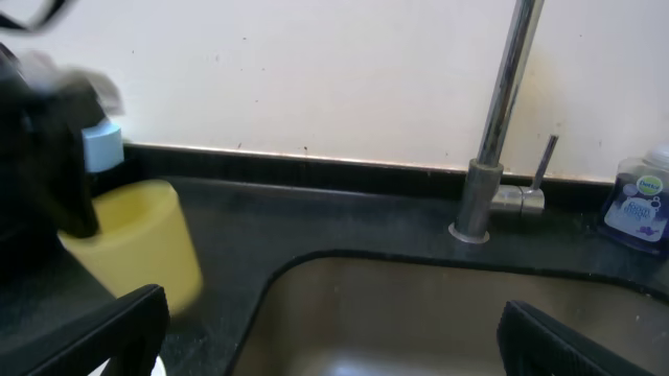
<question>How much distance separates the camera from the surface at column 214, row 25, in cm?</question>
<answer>Its depth is about 44.6 cm.</answer>
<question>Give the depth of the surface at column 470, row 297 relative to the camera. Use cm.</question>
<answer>About 37.8 cm from the camera.</answer>
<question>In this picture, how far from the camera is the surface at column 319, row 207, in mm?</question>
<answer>The depth is 460 mm.</answer>
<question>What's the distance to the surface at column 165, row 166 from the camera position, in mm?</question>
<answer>About 515 mm.</answer>
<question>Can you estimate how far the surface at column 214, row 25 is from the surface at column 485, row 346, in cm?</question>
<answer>Around 51.2 cm.</answer>
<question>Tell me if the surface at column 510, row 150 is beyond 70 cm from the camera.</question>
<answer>No.</answer>
